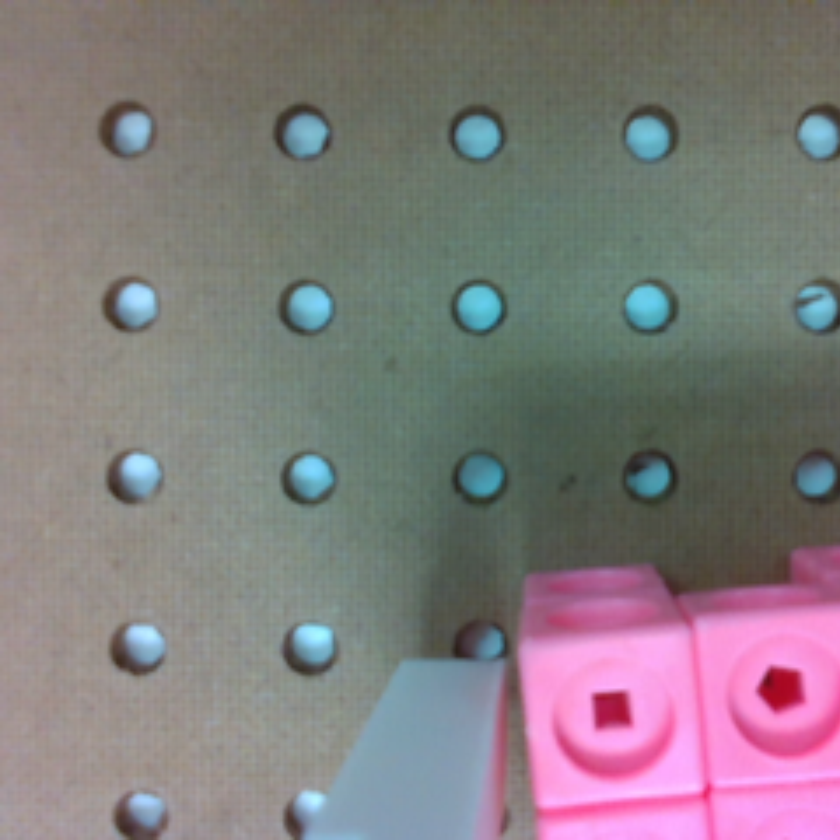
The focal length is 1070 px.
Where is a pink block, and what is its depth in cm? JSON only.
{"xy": [782, 659], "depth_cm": 12.3}
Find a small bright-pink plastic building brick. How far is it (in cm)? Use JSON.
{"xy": [607, 670], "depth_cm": 12.1}
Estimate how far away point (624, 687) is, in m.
0.121
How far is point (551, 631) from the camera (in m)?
0.125
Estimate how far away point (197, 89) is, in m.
0.156
